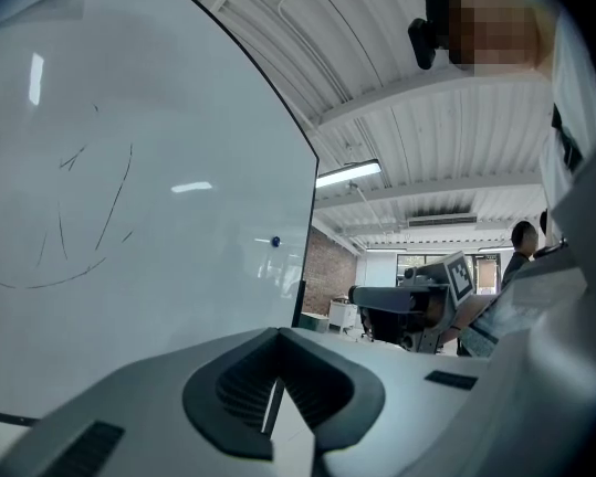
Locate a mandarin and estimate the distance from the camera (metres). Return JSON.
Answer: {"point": null, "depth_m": null}
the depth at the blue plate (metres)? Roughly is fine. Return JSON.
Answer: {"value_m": null}
